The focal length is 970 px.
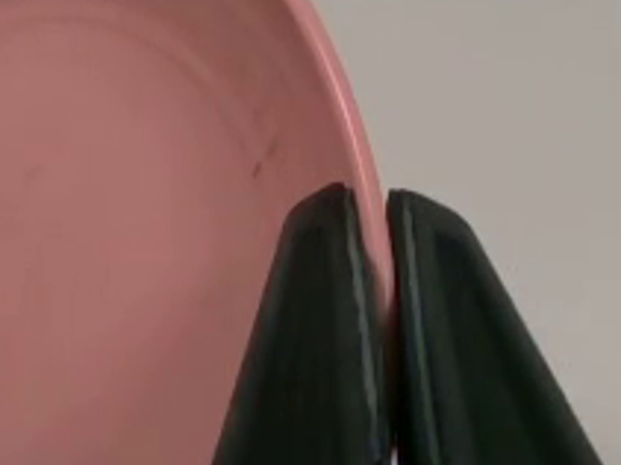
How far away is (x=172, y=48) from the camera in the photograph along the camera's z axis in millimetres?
164

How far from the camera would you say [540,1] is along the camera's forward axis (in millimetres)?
595

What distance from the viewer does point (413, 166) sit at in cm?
50.0

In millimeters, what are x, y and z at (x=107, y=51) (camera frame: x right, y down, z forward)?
(-36, -33, 173)

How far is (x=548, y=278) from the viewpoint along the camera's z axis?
452mm

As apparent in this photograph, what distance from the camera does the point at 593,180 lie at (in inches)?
19.55

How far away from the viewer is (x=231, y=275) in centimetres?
15.3

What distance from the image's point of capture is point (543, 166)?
50.2 cm

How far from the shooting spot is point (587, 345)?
1.397ft

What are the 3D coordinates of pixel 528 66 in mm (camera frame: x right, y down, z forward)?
(126, -96, 552)

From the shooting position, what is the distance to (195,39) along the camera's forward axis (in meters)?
0.161

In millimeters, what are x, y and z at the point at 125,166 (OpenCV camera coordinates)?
(-32, -12, 168)
